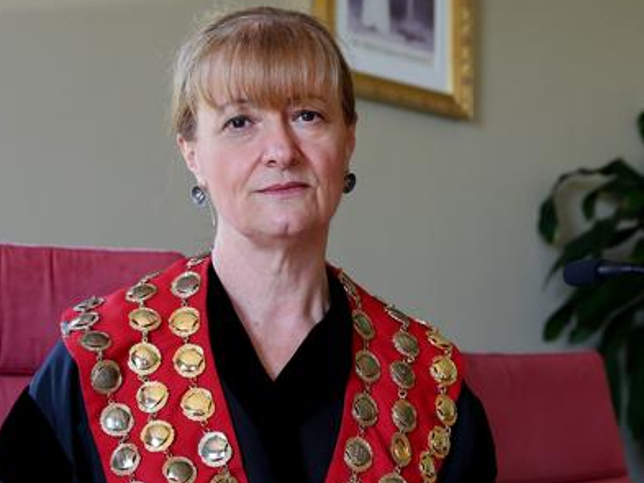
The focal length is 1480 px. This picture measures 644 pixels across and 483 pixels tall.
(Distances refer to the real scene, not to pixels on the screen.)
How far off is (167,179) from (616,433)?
0.99 meters

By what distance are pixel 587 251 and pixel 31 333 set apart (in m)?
2.16

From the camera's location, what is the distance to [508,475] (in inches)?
104

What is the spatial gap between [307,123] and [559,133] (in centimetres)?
242

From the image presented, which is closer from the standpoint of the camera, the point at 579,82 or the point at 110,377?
the point at 110,377

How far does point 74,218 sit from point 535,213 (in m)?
1.62

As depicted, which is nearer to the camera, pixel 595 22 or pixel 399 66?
pixel 399 66

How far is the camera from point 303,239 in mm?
1727

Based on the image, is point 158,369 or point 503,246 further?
point 503,246

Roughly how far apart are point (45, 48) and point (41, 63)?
0.09ft

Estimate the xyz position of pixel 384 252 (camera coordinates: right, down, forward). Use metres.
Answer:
(0.14, 0.03, 3.35)

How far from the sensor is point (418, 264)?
347 centimetres

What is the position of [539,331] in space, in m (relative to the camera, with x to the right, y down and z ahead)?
(0.58, 0.24, 3.94)

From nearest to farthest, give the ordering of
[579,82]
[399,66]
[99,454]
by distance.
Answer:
[99,454], [399,66], [579,82]

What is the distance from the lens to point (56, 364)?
1651 millimetres

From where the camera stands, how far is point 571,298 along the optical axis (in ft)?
12.9

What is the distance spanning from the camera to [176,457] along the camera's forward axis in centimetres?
162

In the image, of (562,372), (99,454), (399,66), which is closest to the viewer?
(99,454)

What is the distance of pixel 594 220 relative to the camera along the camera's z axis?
4.13 metres

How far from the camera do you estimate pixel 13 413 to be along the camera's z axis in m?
1.61

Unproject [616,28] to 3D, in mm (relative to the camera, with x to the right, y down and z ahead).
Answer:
(853, -616, 4286)

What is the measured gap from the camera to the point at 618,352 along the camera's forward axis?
402 centimetres

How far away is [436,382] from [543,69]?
2.28 meters
